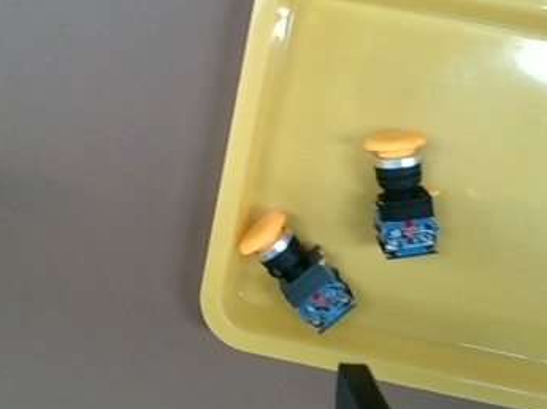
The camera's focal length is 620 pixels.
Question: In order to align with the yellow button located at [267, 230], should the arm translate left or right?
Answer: right

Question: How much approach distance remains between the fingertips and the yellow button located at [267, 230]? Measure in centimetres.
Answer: 23.1 centimetres

